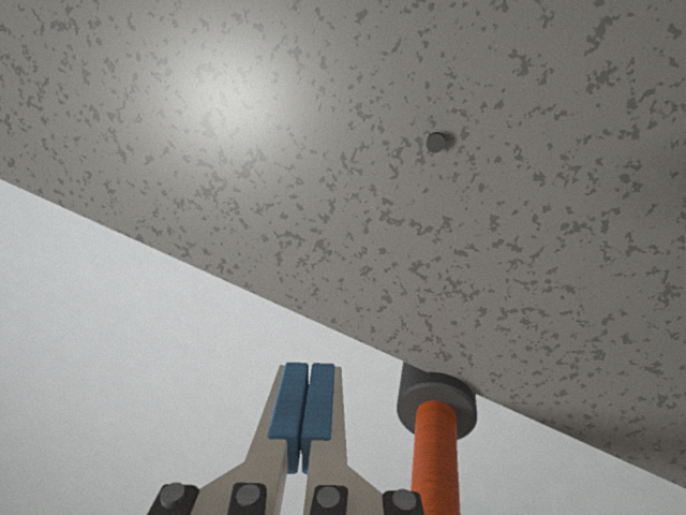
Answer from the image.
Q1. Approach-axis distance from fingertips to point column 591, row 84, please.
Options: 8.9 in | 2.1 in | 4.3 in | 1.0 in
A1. 8.9 in

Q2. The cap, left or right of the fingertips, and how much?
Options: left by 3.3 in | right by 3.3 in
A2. right by 3.3 in

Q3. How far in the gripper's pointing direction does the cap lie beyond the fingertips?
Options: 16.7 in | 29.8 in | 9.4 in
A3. 9.4 in

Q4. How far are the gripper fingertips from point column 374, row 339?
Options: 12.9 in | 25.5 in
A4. 12.9 in

